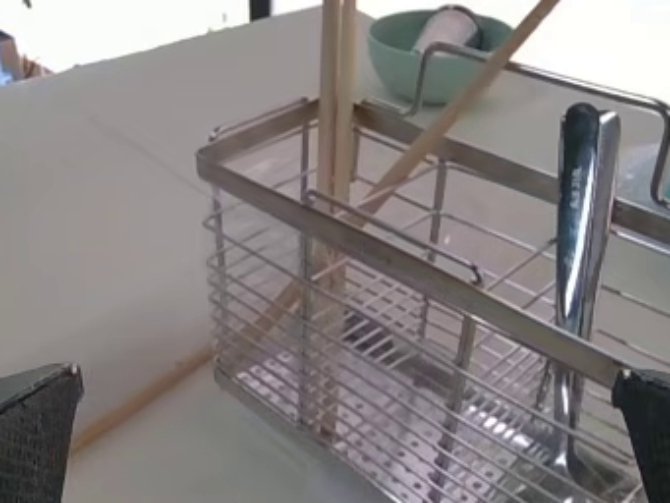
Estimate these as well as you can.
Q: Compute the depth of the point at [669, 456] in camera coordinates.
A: 94 mm
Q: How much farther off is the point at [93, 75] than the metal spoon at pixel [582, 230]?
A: 474 mm
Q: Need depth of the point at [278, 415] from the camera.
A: 376 mm
